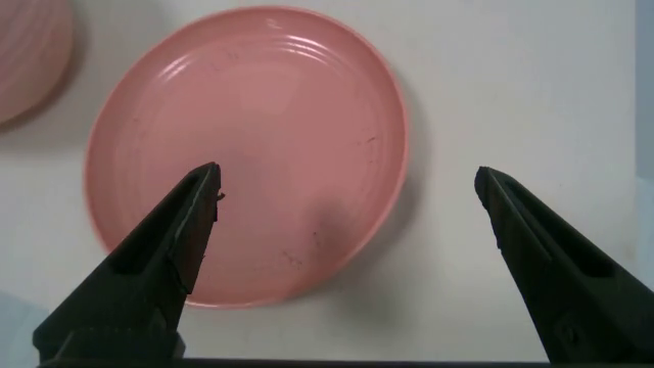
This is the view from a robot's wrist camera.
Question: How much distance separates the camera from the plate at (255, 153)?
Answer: ~21.1 centimetres.

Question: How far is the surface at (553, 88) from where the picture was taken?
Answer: ~20.9 centimetres.

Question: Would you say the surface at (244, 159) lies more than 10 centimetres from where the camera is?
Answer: Yes.

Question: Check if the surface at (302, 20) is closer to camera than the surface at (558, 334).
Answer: No.

